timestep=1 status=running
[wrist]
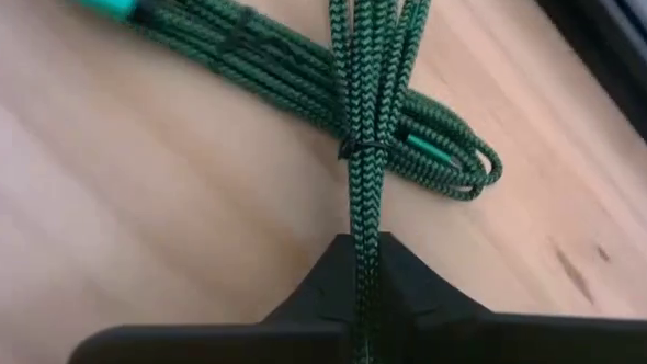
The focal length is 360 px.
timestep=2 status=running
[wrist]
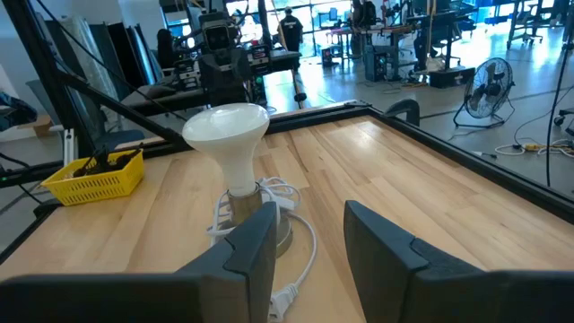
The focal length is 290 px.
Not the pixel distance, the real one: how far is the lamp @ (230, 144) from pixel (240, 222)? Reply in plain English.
Around 11.2 centimeters.
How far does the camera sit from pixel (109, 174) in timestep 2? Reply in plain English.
Its depth is about 52.1 centimeters.
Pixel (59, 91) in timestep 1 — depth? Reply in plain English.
10.7 centimeters.
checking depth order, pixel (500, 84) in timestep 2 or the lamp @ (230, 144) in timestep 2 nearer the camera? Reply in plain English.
The lamp @ (230, 144) in timestep 2 is the nearer one.
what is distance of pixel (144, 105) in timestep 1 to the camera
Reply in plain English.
Close to 11.4 centimeters.
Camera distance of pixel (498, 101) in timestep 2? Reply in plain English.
The depth is 287.0 centimeters.
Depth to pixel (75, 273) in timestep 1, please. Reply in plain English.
It's roughly 10.0 centimeters from the lens.
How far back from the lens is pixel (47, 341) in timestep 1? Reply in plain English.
Depth: 9.6 centimeters.
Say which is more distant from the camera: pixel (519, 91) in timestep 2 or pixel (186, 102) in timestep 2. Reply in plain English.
Pixel (519, 91) in timestep 2 lies farther out.
